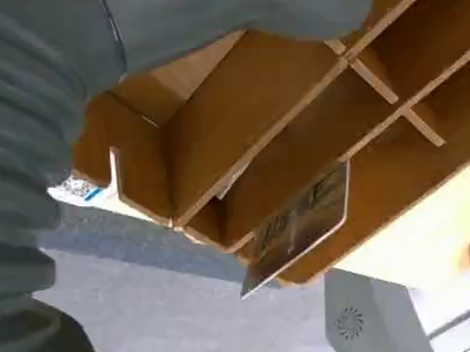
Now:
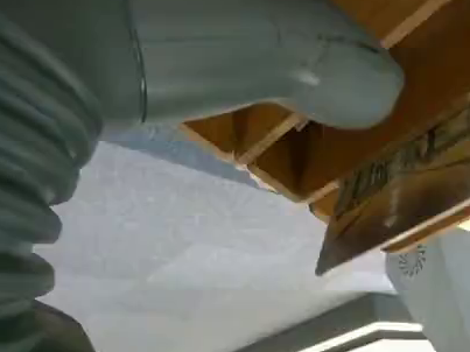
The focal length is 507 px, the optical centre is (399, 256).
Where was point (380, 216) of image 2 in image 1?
[283, 248]
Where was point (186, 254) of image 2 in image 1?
[119, 351]
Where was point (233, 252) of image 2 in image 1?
[170, 342]
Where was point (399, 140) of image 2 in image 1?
[294, 196]
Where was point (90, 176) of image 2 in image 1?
hidden
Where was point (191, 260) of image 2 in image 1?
out of view
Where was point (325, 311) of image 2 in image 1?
out of view
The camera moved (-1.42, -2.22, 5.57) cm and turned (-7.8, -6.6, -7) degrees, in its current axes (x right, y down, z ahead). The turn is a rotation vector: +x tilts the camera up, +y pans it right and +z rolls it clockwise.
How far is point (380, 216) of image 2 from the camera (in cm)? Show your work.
In image 1: (283, 248)
Lens distortion: small
Corrected for the turn = (283, 248) rotated by (7.8, 6.6, 7) degrees = (348, 169)
Disparity in y = 169 - 216 = -47 px
Pixels from centre = 169 - 256 = -87 px
Depth = (focal length * move down - pixels from centre * move ahead) / disparity = (507 * (-2.22) - (-87) * 5.57) / (-47) = (-1125.54 - (-484.59)) / (-47) = -640.95 / (-47) = 13.6 cm
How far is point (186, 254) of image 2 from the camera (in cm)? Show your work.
In image 1: (119, 351)
Lens distortion: small
Corrected for the turn = (119, 351) rotated by (7.8, 6.6, 7) degrees = (189, 249)
Disparity in y = 249 - 254 = -5 px, too small to triangulate
Depth ≈ 213.4 cm
